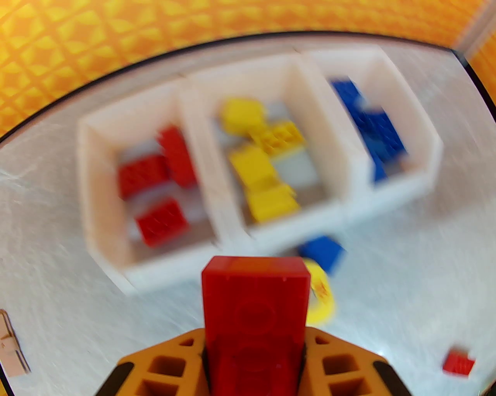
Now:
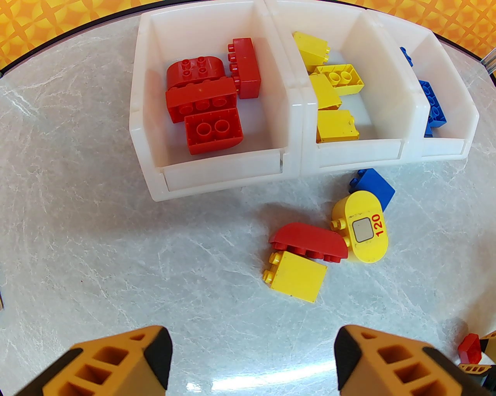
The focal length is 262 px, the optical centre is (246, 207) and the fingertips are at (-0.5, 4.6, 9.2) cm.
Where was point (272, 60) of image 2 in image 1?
[196, 159]
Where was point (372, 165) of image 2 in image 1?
[316, 230]
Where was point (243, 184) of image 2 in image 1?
[193, 276]
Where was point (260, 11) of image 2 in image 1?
[181, 97]
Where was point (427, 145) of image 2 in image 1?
[377, 196]
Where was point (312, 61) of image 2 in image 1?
[247, 128]
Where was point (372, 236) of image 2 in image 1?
[317, 303]
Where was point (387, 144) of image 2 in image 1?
[325, 212]
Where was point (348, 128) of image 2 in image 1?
[284, 203]
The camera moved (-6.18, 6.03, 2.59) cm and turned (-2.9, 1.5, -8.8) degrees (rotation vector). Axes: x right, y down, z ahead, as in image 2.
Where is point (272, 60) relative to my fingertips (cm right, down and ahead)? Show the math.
In image 1: (196, 159)
Lens distortion: too large to triangulate
Estimated depth ≈ 18.1 cm
Right of the camera ≈ 2.1 cm
Down from the camera ≈ -11.6 cm
From the fingertips = (right, down, depth) − fingertips = (2.1, -11.6, 18.1) − (-0.5, 4.6, 9.2) = (2.6, -16.2, 8.9) cm
If I closed now, would that point be between the fingertips? no
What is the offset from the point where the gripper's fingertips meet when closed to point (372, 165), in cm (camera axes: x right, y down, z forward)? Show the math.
In image 1: (316, 230)
Lens distortion: too large to triangulate
Estimated depth ≈ 21.5 cm
Right of the camera ≈ 11.5 cm
Down from the camera ≈ -3.8 cm
From the fingertips = (right, down, depth) − fingertips = (11.5, -3.8, 21.5) − (-0.5, 4.6, 9.2) = (12.0, -8.4, 12.3) cm
If I closed now, would that point be between the fingertips? no
